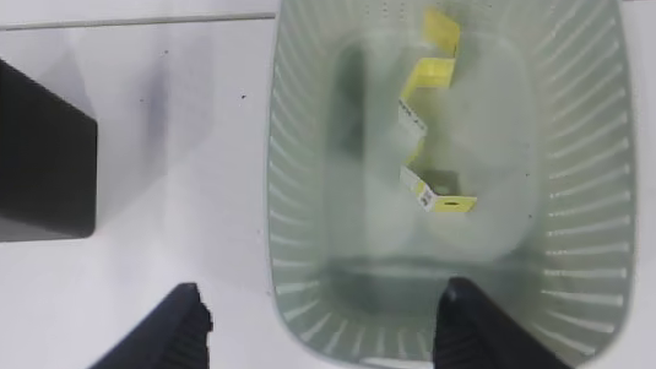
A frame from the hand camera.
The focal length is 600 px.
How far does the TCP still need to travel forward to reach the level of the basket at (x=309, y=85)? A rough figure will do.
9 in from the fingertips.
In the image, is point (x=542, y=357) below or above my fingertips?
In the image, point (x=542, y=357) is below the fingertips.
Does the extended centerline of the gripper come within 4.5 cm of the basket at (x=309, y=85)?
Yes
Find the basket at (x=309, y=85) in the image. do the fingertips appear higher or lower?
The fingertips are lower in the image.
